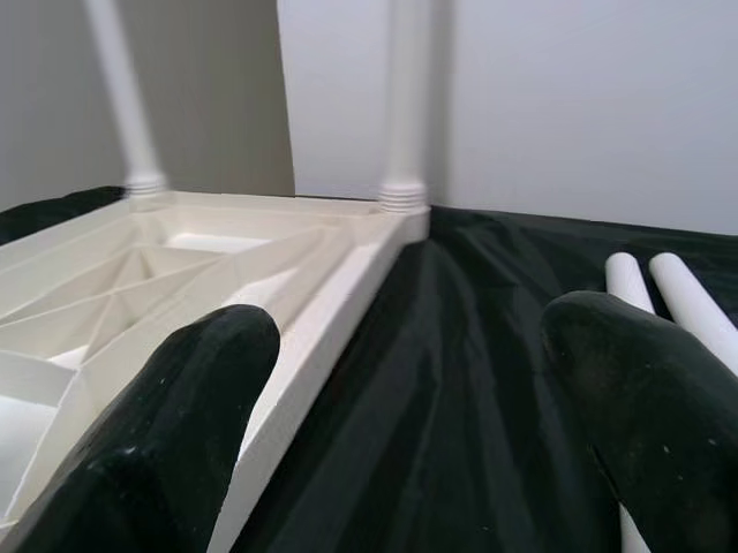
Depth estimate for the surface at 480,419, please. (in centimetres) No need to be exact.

roughly 26 cm

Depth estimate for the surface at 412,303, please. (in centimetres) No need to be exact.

roughly 39 cm

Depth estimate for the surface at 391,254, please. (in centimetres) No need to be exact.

roughly 45 cm

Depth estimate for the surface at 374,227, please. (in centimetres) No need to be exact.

roughly 45 cm

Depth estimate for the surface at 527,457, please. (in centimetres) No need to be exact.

roughly 24 cm

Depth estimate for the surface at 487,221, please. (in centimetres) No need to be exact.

roughly 55 cm

